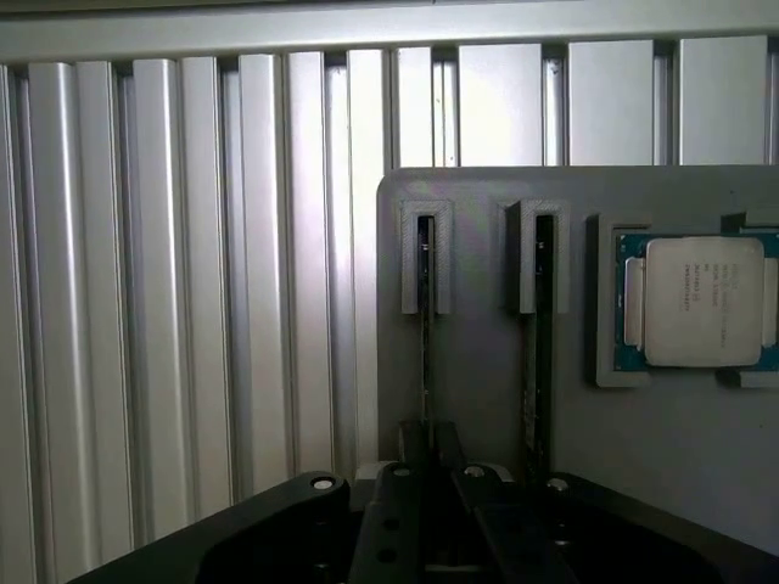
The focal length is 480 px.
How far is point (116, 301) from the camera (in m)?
0.181
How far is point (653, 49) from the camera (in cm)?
16.4
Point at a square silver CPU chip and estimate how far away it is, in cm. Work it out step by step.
Location: (704, 280)
Endpoints: (702, 367), (704, 237)
Apparent span = sqrt((704 - 702)^2 + (367 - 237)^2) = 130 px
True span ≈ 4.0 cm
Depth = focal length * true span / apparent span = 480 * 4.0 / 130 = 14.8 cm
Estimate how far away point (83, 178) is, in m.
0.179
